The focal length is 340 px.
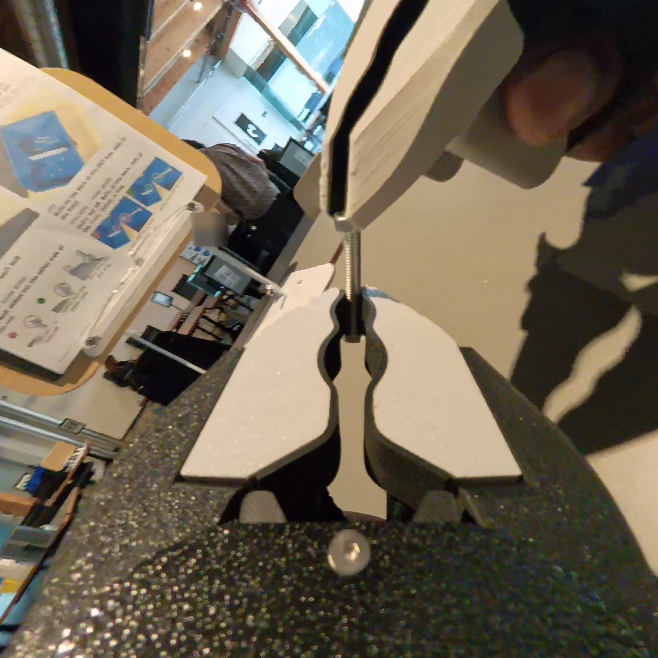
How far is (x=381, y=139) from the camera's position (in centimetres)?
8.3

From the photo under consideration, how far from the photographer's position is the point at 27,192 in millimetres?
388

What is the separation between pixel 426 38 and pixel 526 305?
140 mm

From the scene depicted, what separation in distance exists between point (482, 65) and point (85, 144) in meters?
0.485

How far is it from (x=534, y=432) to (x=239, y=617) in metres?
0.063

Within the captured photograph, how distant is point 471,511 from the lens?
5.9 cm

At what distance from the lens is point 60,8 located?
2.731 meters

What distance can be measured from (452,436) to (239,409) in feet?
0.155

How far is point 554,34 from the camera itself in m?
0.071

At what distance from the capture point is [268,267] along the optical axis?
2710mm

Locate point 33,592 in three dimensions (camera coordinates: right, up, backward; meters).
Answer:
(-3.420, -3.059, -4.299)

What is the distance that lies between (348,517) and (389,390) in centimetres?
14.2

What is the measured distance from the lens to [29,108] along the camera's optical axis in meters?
0.398

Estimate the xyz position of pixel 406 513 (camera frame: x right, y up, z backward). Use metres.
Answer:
(0.037, -0.088, -0.163)

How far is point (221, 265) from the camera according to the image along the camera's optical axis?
2349 millimetres

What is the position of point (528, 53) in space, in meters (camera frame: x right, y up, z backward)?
(0.046, 0.064, -0.074)

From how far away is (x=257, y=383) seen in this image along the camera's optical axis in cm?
8.6

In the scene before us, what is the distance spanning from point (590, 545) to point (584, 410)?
96 mm
